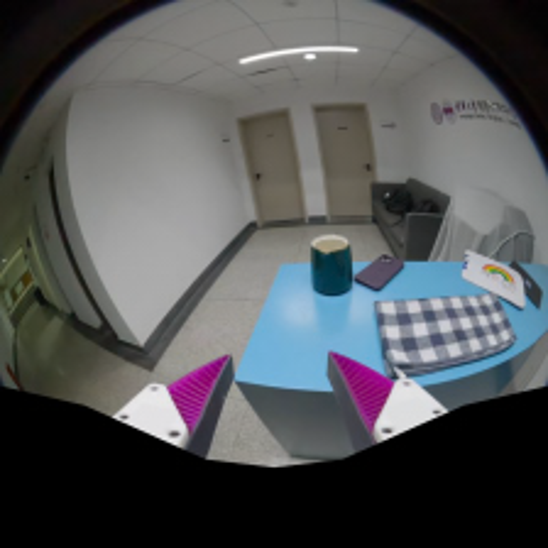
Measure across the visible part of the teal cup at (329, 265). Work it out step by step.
Real span ≈ 9.1 cm
Edge pixels: (311, 265), (351, 265)
Span in the image = 351 - 311 = 40 px
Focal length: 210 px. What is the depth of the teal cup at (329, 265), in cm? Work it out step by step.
Distance = focal length · real span / span in the image = 210 · 9.1 / 40 = 47.8 cm
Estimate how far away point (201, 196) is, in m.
2.551
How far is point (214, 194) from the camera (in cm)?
283.2
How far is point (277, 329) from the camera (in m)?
0.442
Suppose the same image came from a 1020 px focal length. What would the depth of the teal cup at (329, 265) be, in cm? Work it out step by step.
Distance = focal length · real span / span in the image = 1020 · 9.1 / 40 = 232.1 cm
